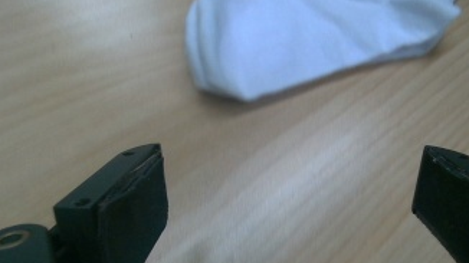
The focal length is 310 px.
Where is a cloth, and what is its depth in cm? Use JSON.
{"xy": [269, 43], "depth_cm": 19.7}
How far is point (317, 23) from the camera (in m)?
0.210
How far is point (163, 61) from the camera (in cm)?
18.9
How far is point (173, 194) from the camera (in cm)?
15.1
